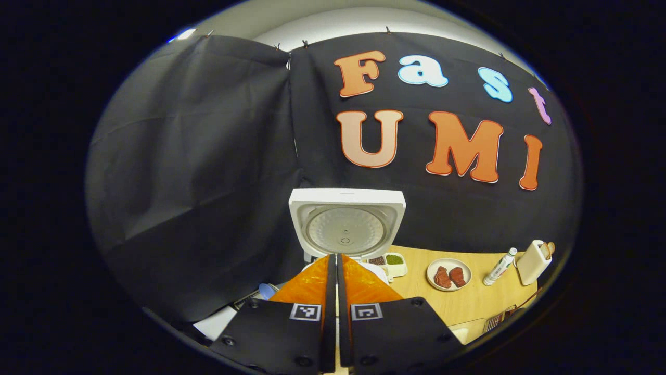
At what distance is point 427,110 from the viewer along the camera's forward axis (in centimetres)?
53.2

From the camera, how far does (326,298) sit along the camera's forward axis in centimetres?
7.4

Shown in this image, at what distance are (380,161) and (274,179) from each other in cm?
54.2

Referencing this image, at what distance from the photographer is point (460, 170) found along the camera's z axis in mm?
523

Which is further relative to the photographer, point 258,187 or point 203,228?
point 258,187

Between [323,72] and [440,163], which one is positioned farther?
[323,72]

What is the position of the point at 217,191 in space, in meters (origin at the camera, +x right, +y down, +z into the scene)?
(-0.447, 0.013, 0.544)

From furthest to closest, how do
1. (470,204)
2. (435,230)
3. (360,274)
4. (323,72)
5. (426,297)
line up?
(323,72), (435,230), (470,204), (426,297), (360,274)

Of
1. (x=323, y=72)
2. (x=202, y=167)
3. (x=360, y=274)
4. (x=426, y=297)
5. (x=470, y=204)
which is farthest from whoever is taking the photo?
(x=323, y=72)

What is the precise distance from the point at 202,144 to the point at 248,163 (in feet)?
0.808

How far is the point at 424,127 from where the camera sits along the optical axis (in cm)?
56.3

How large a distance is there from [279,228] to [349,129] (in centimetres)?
72.1

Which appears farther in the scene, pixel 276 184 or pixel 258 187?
pixel 276 184

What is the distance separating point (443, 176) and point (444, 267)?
42.3cm

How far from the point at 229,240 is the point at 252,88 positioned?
83.4 centimetres

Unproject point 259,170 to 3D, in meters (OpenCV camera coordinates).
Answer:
(-0.345, -0.103, 0.737)

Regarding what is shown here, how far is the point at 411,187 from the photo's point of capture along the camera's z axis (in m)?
0.673

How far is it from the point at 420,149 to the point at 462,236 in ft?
1.658

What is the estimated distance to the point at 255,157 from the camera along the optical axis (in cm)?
70.5

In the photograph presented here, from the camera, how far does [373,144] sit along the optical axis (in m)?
0.727

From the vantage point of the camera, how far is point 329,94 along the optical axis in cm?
77.0

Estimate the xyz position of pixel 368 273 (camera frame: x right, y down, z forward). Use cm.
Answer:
(2.7, 7.1, 10.7)

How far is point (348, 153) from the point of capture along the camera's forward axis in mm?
819
